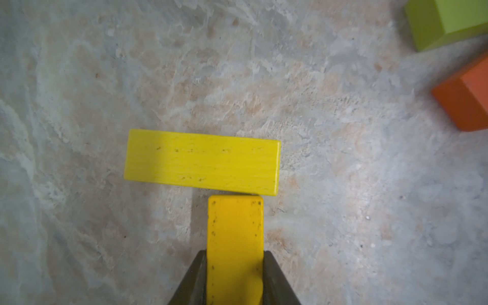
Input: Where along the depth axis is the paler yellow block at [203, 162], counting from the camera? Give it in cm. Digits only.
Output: 9.1
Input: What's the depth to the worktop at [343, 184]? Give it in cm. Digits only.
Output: 9.7
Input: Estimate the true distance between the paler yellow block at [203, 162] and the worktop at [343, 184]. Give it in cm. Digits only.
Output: 8.0
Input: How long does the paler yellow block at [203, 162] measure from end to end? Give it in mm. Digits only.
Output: 83
